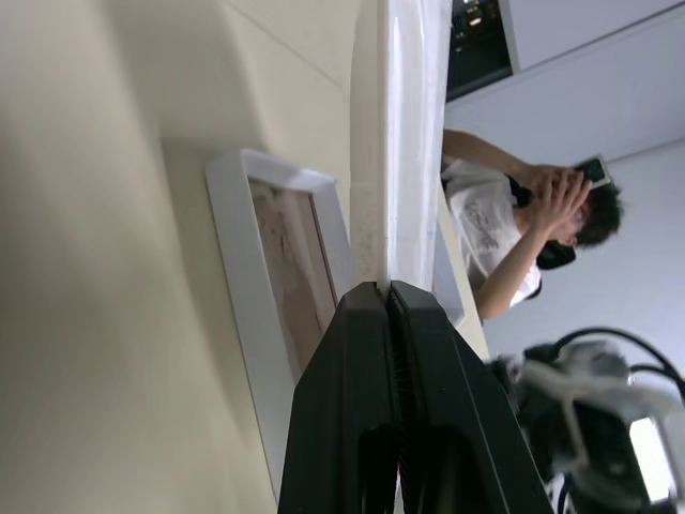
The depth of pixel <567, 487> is 9.1 in.
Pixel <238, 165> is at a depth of 7.7 in.
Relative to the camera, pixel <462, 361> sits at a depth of 2.7 in.
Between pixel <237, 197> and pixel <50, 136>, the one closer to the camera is pixel <50, 136>.
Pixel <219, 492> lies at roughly 5.8 in from the camera.
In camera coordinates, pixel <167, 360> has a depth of 5.7 in.
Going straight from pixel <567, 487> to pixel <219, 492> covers 7.7 in.
